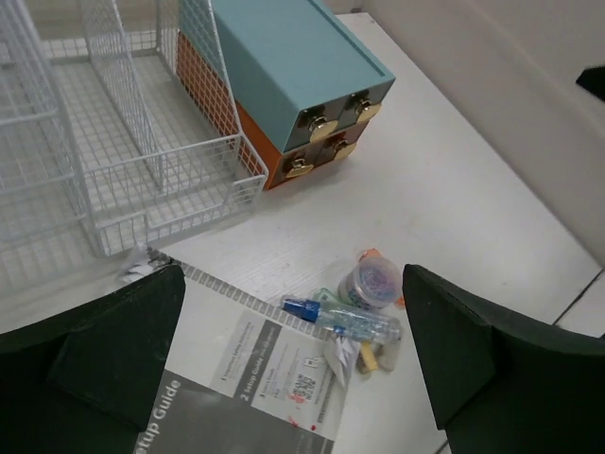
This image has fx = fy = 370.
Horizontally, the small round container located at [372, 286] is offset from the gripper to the right.
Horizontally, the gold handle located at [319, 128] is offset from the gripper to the right.
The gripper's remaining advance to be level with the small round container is 13.5 centimeters.
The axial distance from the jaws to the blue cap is 10.4 centimeters.
